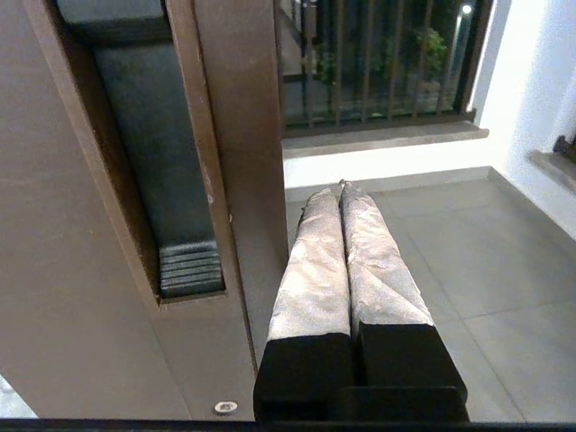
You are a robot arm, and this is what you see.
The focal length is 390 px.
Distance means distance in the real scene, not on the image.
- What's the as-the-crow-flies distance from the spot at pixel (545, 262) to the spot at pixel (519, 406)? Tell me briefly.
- ~60.5 centimeters
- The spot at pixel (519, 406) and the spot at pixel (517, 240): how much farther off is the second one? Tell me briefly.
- by 45.7 centimeters
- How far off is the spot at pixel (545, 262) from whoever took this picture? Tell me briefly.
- About 138.9 centimeters from the camera.
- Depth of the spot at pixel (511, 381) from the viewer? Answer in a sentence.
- It's roughly 106.7 centimeters from the lens.
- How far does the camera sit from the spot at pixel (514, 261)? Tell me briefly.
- Looks like 139.6 centimeters.
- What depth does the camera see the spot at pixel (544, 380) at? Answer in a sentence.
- That's 106.5 centimeters.
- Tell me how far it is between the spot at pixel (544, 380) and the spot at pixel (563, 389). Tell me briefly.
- About 4.9 centimeters.
